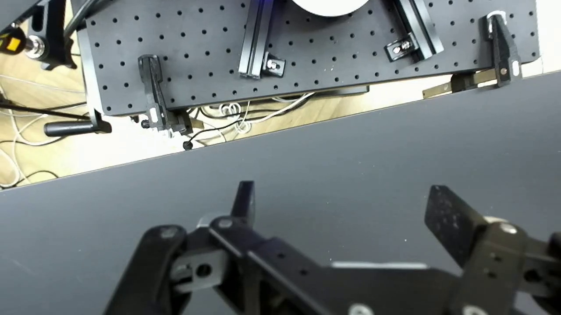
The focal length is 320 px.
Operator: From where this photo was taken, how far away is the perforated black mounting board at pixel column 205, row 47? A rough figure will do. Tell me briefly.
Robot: Maybe 50 cm.
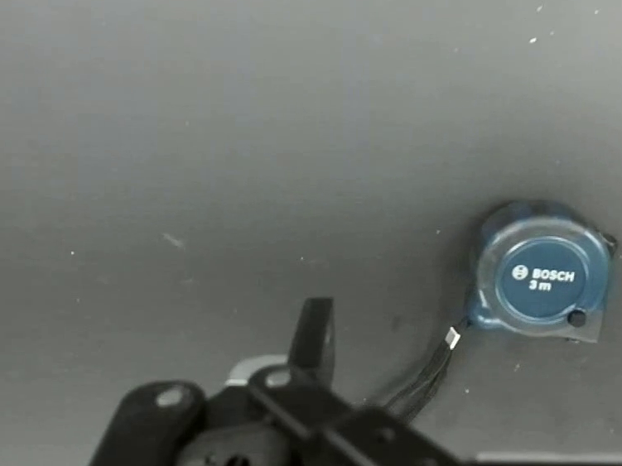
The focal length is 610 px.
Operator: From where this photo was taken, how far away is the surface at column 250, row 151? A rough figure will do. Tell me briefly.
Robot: Maybe 29 cm.
